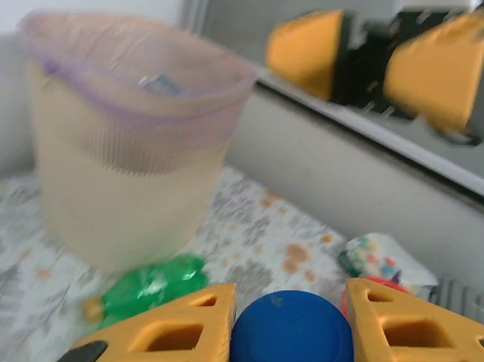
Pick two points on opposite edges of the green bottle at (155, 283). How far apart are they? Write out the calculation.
Real span: about 15.6 cm
Opposite edges: (84, 312), (203, 265)
Span in pixels = sqrt((203 - 84)^2 + (312 - 265)^2) = 128 px
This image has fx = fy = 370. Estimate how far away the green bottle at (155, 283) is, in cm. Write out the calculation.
Depth = focal length * real span / span in pixels = 370 * 15.6 / 128 = 45.1 cm
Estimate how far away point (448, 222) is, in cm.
80.2
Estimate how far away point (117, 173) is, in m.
0.42
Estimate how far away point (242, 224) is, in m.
0.70
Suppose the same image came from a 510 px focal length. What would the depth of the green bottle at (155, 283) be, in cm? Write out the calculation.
Depth = focal length * real span / span in pixels = 510 * 15.6 / 128 = 62.2 cm
